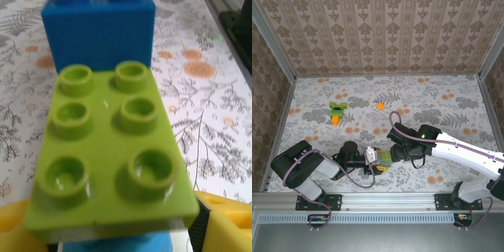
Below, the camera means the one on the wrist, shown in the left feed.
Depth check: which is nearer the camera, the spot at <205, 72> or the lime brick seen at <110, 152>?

The lime brick seen at <110, 152>.

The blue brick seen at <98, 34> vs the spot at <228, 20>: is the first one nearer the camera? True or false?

True.

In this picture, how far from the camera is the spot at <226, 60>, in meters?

0.283 m.

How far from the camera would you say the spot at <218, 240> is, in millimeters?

66 mm.

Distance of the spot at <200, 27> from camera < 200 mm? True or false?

False.

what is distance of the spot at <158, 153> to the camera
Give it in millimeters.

50 mm.

